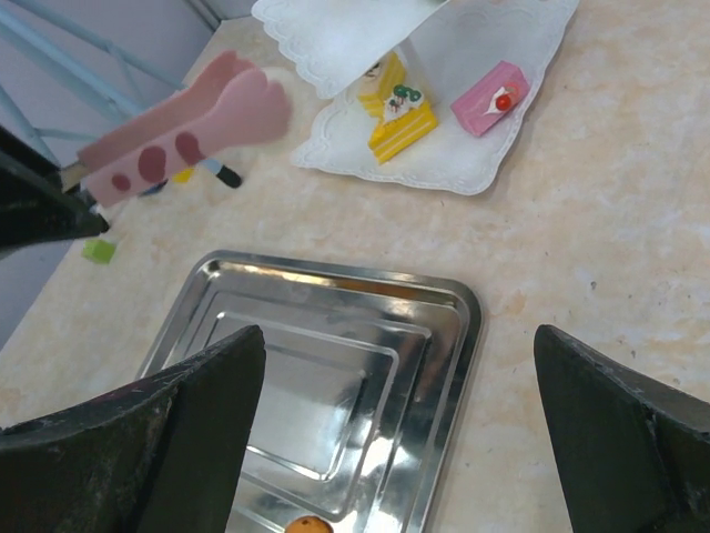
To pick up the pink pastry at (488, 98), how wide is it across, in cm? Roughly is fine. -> Something like 4 cm.
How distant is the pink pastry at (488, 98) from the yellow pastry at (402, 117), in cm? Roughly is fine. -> Looks like 9 cm.
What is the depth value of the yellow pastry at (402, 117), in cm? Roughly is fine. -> Approximately 47 cm.
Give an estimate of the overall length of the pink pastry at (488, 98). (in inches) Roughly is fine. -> around 3 in
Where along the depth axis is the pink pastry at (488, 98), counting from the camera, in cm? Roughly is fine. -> 43 cm.
